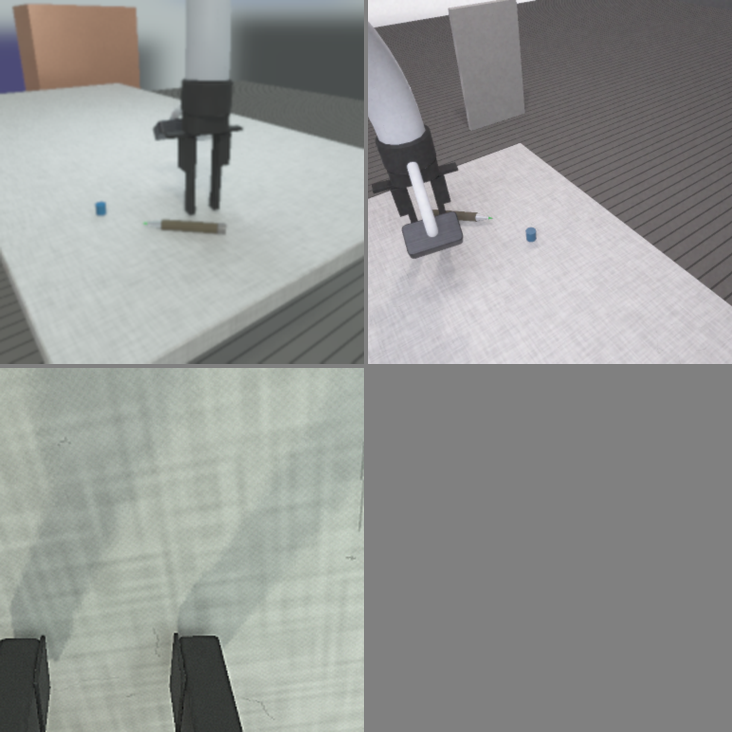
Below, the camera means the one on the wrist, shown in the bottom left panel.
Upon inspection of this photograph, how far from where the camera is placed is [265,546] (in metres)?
0.12

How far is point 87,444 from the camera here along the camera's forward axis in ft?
0.33

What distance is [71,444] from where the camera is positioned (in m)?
0.10

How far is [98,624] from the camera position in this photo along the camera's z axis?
12.9cm

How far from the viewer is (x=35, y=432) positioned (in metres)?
0.10

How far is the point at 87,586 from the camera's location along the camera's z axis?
122 mm

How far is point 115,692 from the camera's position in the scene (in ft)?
0.47

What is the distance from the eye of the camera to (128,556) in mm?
118

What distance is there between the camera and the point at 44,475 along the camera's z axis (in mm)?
104
